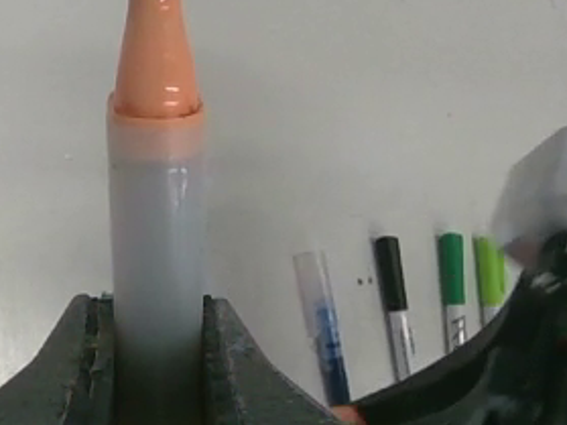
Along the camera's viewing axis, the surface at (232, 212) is 40.6 cm out.
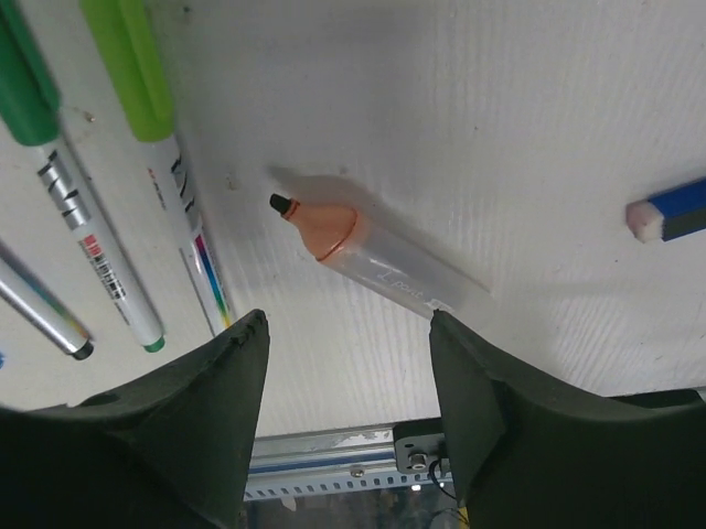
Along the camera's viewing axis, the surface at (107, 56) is 10.0 cm out.
